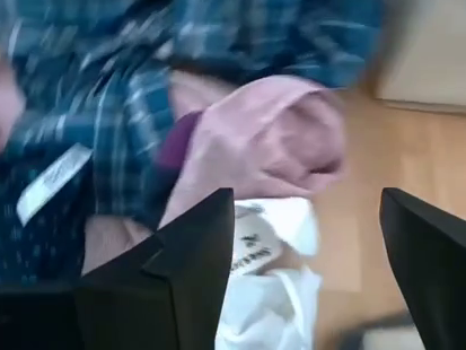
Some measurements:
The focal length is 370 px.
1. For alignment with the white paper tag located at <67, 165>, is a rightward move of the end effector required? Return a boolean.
false
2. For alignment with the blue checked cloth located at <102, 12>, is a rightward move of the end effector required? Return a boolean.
false
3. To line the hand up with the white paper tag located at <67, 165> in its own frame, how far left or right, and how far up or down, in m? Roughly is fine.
left 0.14 meters, then down 0.03 meters
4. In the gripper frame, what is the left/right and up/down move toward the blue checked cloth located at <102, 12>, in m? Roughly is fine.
left 0.16 meters, then up 0.05 meters
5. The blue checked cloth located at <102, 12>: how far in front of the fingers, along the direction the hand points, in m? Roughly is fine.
0.24 meters
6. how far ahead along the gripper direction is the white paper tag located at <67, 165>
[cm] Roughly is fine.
11 centimeters
